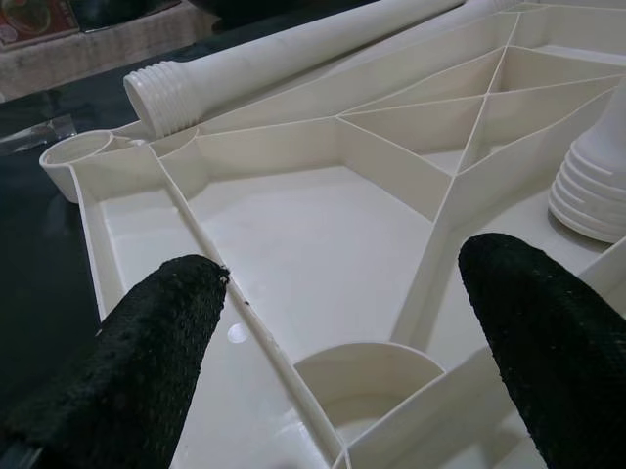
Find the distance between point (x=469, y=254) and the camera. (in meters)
~0.096 meters

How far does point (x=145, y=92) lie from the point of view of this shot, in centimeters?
~26.2 centimeters

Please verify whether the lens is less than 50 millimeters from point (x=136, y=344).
No

